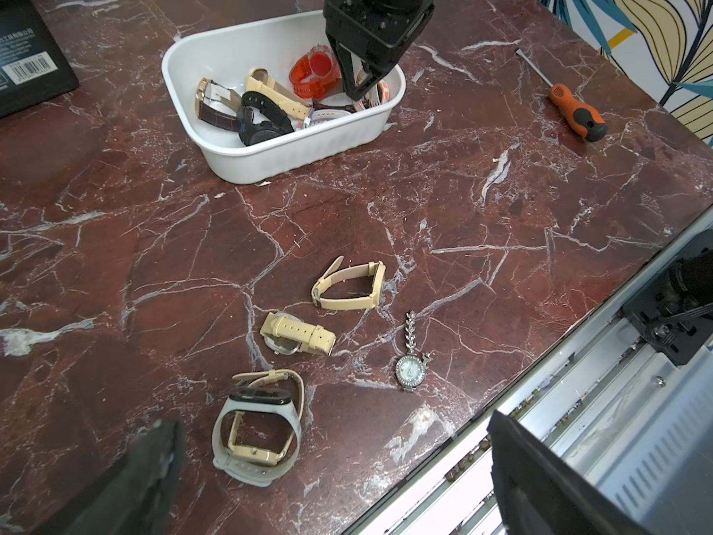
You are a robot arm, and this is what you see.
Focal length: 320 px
If I drag the beige-strapped watch @ (259, 81) straight away from the cream-strapped watch @ (372, 268), which way does it move in the image, right or left? -> Left.
Sweeping sideways from the photo's centre, which direction gets you to the edge without ever passing the white storage box @ (219, 54), right or left? -> Right.
Would a line sliding down from the top of the photo reach the beige-strapped watch @ (259, 81) before the cream-strapped watch @ (372, 268)? -> Yes.
Reading the picture like a line of English text, which of the cream-strapped watch @ (372, 268) or the beige-strapped watch @ (259, 81) would you reach last? -> The cream-strapped watch.
